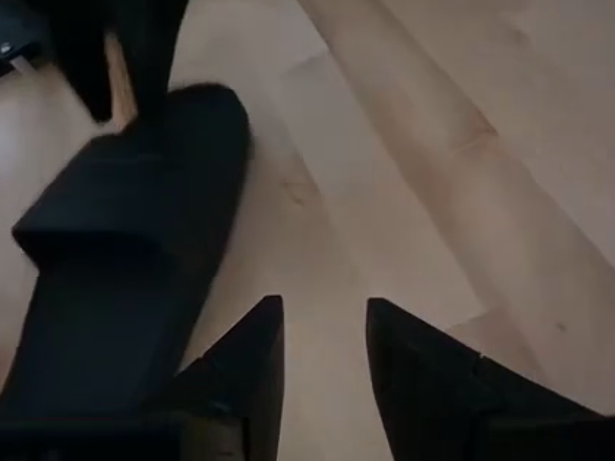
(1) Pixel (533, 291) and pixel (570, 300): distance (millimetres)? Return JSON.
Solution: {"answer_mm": 14}
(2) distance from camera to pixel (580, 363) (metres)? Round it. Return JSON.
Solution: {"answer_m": 0.18}
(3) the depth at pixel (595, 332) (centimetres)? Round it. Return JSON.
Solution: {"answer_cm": 19}
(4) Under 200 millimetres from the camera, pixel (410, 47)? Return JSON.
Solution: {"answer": false}
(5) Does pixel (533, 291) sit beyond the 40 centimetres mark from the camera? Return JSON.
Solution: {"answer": false}
